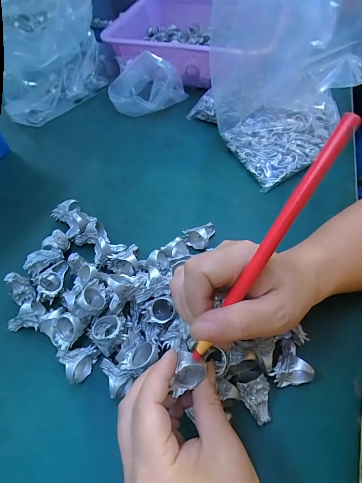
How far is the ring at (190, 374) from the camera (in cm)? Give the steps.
Endpoints: (188, 351), (176, 398)
Real size ≈ 3.4 cm
Size in pixels = √((188 − 176)² + (398 − 351)²) = 49 px
Focal length ≈ 270 px
Distance = focal length × real size / size in pixels = 270 × 3.4 / 49 = 18.7 cm
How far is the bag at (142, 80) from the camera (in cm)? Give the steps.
Endpoints: (114, 107), (175, 69)
Real size ≈ 12.3 cm
Size in pixels = √((175 − 114)² + (107 − 69)²) = 72 px
Distance = focal length × real size / size in pixels = 270 × 12.3 / 72 = 46.1 cm
